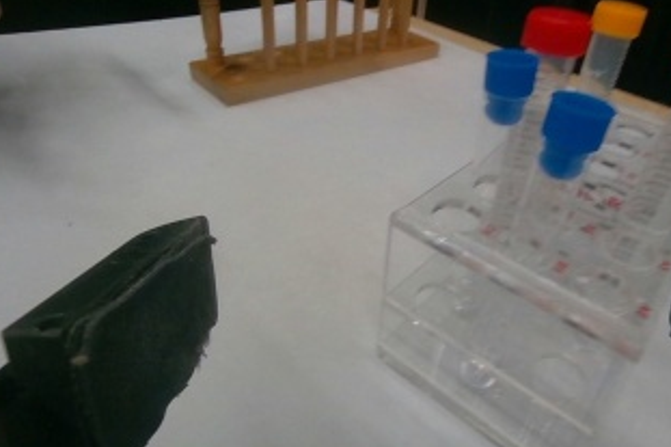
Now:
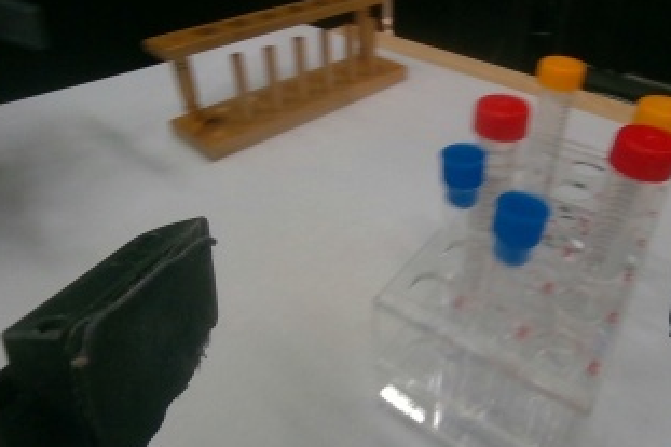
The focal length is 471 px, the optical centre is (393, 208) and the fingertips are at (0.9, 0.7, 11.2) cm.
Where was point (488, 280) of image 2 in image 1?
[521, 215]
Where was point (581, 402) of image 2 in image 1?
[630, 343]
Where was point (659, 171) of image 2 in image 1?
out of view
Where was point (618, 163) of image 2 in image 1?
out of view
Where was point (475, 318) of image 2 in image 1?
[506, 248]
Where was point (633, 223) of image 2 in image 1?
out of view
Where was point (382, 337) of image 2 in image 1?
[395, 270]
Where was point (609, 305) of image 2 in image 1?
[660, 254]
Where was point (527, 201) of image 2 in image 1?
[588, 100]
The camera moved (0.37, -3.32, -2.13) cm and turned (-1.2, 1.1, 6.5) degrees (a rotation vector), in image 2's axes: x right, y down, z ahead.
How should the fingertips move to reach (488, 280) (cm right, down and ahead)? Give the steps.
Same point in image 1: (521, 215)
Lens distortion: small
Without the rotation = (521, 215) rotated by (1.2, -1.1, -6.5) degrees = (511, 191)
Disparity in y = 191 - 280 = -89 px
Pixels from centre = 191 - 208 = -17 px
Depth = (focal length × move down - pixels from centre × move ahead) / disparity = (471 × (-3.32) - (-17) × (-2.13)) / (-89) = (-1563.72 - 36.21) / (-89) = -1599.93 / (-89) = 18.0 cm
Right of the camera = (x - centre x) × depth / focal length = (488 - 393) × 18.0 / 471 = 3.6 cm
Down from the camera = (y - centre y) × depth / focal length = (280 - 208) × 18.0 / 471 = 2.8 cm
Offset = (right, down, depth) - fingertips = (3.6, 2.8, 18.0) - (0.9, 0.7, 11.2) = (2.7, 2.1, 6.8) cm
Between the fingers? no
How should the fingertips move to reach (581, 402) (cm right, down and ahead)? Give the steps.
Same point in image 1: (630, 343)
Lens distortion: small
Without the rotation = (630, 343) rotated by (1.2, -1.1, -6.5) degrees = (631, 304)
Disparity in y = 304 - 402 = -98 px
Pixels from centre = 304 - 208 = 96 px
Depth = (focal length × move down - pixels from centre × move ahead) / disparity = (471 × (-3.32) - 96 × (-2.13)) / (-98) = (-1563.72 - (-204.48)) / (-98) = -1359.24 / (-98) = 13.9 cm
Right of the camera = (x - centre x) × depth / focal length = (581 - 393) × 13.9 / 471 = 5.5 cm
Down from the camera = (y - centre y) × depth / focal length = (402 - 208) × 13.9 / 471 = 5.7 cm
Offset = (right, down, depth) - fingertips = (5.5, 5.7, 13.9) - (0.9, 0.7, 11.2) = (4.6, 5.0, 2.7) cm
Between the fingers? no
